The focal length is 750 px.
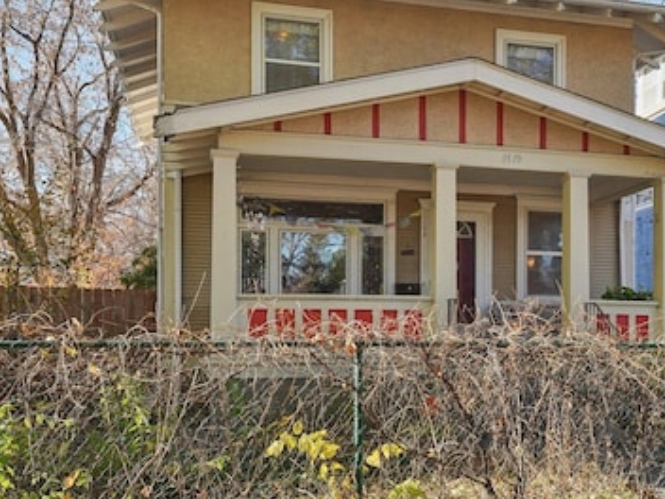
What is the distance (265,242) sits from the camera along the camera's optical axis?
11.9 metres

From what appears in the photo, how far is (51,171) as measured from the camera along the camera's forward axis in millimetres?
28098

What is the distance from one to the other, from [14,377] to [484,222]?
874cm

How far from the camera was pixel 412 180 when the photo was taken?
11.6 metres

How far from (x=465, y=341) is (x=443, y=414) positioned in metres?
0.57

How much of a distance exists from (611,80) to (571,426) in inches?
340

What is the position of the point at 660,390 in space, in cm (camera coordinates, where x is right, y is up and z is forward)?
(251, -108, 554)

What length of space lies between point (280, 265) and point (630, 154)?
5.46m

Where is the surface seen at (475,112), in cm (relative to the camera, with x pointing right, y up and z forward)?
(191, 182, 996)

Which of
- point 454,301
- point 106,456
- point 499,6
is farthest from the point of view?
point 499,6

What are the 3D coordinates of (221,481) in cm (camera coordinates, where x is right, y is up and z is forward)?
(-77, -163, 538)

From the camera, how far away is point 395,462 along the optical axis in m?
5.48

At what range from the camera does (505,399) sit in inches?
211

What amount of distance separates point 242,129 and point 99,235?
65.1 feet

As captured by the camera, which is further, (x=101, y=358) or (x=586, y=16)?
(x=586, y=16)

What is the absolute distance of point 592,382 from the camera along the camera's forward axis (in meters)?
5.52

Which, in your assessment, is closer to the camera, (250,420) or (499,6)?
(250,420)

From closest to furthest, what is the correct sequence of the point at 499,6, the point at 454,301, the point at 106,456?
the point at 106,456 → the point at 454,301 → the point at 499,6

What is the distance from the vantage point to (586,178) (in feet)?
33.1

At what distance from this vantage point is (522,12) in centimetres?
1215

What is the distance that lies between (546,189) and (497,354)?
24.6ft

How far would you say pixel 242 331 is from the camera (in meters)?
9.51
